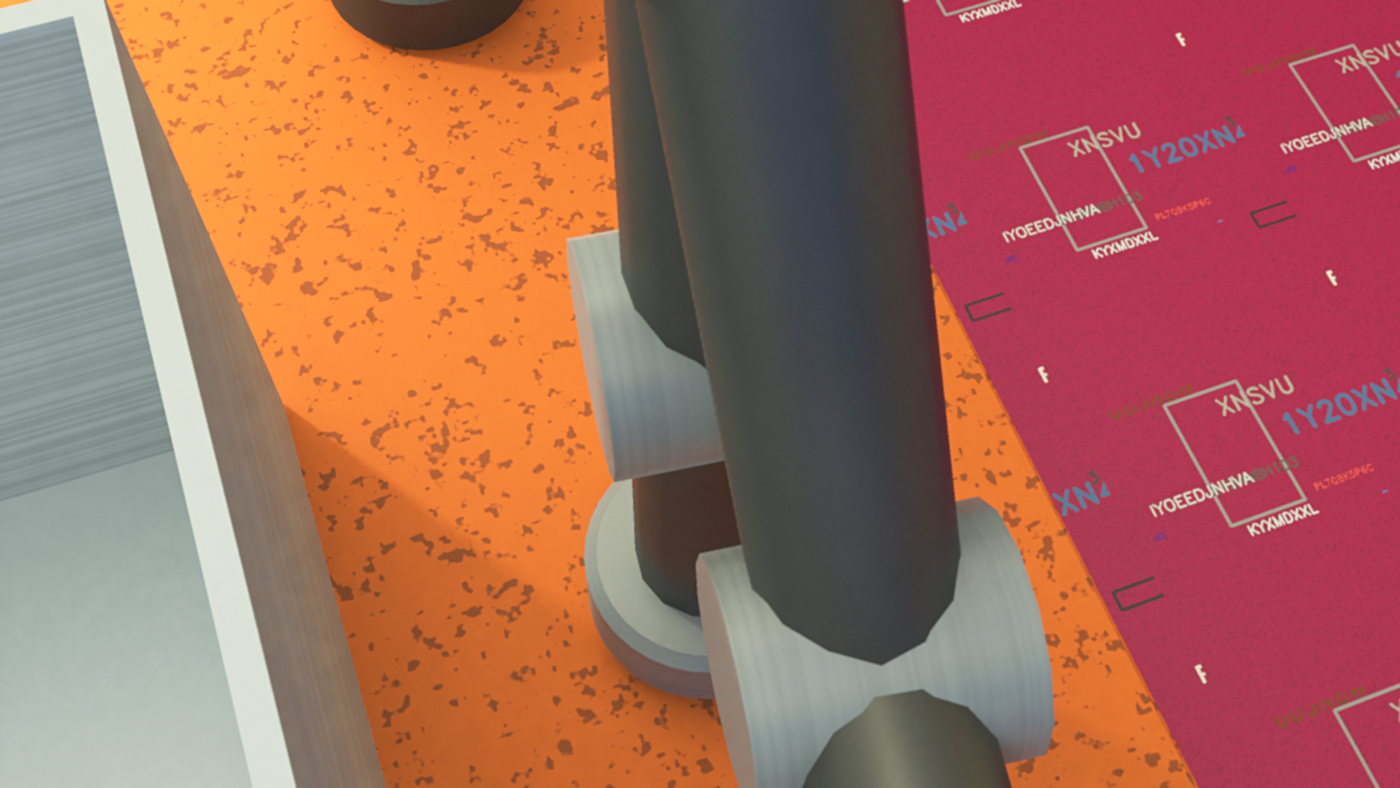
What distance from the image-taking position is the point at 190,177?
2.124 ft

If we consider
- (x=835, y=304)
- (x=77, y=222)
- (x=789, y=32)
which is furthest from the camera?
(x=77, y=222)

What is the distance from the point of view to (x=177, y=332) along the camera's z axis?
365 millimetres

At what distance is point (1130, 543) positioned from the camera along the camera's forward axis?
1.26m

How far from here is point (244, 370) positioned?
19.10 inches

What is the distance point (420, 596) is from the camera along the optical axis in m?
0.57

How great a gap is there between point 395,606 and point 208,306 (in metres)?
0.17

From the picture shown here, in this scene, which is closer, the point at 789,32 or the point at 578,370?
the point at 789,32

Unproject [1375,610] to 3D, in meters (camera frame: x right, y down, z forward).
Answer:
(0.492, 0.158, 1.239)

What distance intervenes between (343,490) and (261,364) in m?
0.06

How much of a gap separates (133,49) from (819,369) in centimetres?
45.6

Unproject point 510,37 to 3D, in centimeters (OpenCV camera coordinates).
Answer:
(-7.6, -14.3, 68.1)

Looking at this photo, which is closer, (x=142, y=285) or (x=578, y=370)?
(x=142, y=285)

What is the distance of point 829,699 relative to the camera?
1.160 ft

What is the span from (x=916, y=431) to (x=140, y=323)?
0.939 ft

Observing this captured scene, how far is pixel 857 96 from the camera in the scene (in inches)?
11.33

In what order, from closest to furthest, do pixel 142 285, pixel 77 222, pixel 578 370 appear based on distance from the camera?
pixel 142 285
pixel 77 222
pixel 578 370

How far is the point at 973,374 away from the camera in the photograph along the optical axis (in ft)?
2.01

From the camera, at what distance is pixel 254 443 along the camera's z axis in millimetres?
448

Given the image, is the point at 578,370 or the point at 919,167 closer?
the point at 919,167

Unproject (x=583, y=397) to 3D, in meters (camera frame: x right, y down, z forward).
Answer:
(-0.042, 0.001, 0.607)

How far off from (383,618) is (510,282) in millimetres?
136

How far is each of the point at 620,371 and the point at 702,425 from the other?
0.03 meters
